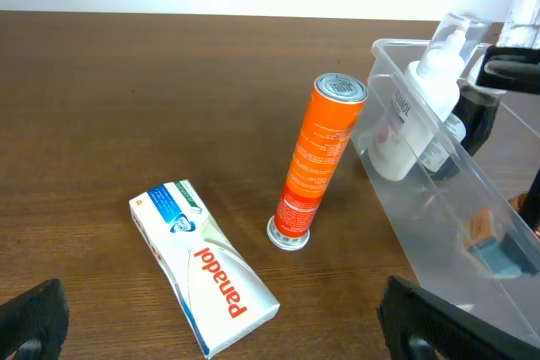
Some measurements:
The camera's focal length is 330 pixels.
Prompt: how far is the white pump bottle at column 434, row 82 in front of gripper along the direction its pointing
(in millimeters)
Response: 185

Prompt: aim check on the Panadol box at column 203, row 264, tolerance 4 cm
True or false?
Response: False

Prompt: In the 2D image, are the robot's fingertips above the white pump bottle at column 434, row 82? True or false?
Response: False

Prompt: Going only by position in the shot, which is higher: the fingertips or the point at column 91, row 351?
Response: The fingertips

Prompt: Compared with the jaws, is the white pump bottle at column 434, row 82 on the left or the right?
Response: right

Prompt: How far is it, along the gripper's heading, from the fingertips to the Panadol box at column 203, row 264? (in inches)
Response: 3.7

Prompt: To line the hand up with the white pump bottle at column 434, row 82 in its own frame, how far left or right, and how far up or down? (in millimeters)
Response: 160 right and 31 up

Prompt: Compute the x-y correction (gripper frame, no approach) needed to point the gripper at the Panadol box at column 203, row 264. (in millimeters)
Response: 14 left and 68 down

